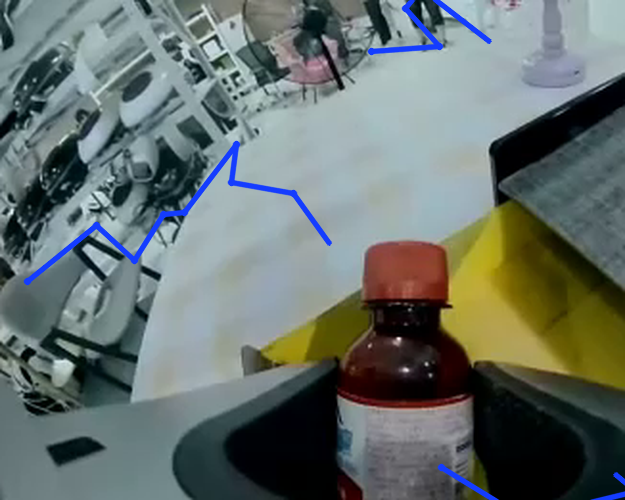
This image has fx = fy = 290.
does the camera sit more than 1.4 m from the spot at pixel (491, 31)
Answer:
yes
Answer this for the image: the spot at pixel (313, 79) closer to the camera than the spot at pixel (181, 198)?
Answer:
no
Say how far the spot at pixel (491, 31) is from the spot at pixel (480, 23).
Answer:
0.29 m
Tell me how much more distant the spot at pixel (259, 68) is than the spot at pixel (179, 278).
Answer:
3.50 m
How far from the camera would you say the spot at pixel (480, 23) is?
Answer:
3.00 m
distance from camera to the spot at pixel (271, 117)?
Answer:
4.09 m
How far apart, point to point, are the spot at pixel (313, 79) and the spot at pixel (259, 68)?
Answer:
0.89 m
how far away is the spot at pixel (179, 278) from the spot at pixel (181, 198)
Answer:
1.34 m
